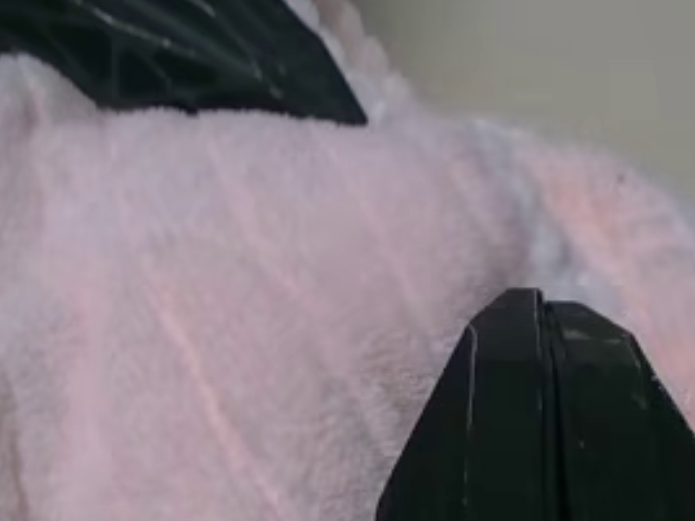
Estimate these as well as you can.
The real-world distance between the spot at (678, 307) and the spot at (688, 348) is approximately 7 millimeters.
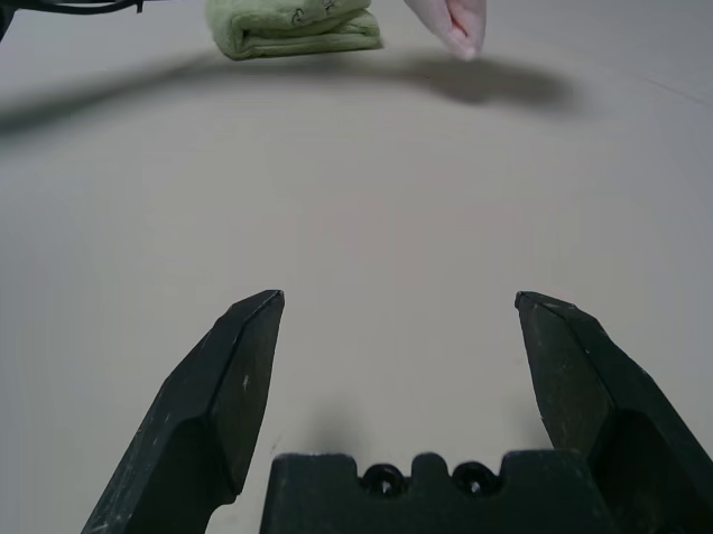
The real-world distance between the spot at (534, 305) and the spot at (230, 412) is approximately 78 millimeters.
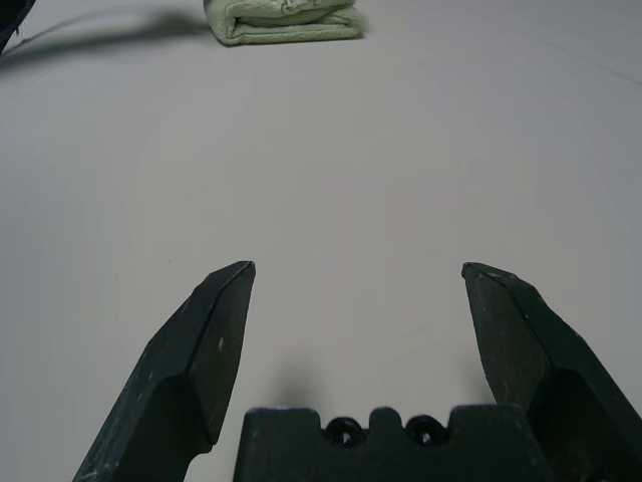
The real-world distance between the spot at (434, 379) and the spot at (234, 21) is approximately 419 millimeters.
